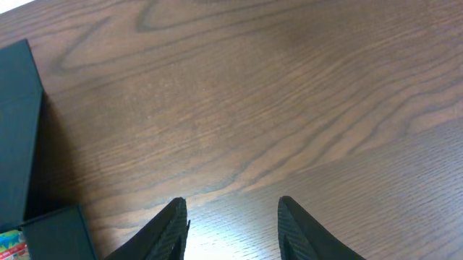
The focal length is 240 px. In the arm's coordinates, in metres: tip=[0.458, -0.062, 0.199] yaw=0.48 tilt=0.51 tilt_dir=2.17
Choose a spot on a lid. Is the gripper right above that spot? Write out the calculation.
Lid: at (19, 80)
Spot straight below the gripper: (240, 169)
Offset right in the image ≈ -0.308 m
Offset up in the image ≈ 0.118 m
Image right, in the arm's axes = (cos(yaw), sin(yaw)) = (cos(0.48), sin(0.48)) = (0.887, 0.462)
Image up, in the arm's axes = (-sin(yaw), cos(yaw)) = (-0.462, 0.887)
Move = offset right × image right + offset up × image up = -0.308 × (0.887, 0.462) + 0.118 × (-0.462, 0.887) = (-0.328, -0.038) m
Target = tip + move = (0.458, -0.062) + (-0.328, -0.038) = (0.130, -0.100) m
Length of the move = √((-0.328)² + (-0.038)²) = 0.330 m
Lined up (within 0.02 m)? 0.330 ≥ 0.02, so no
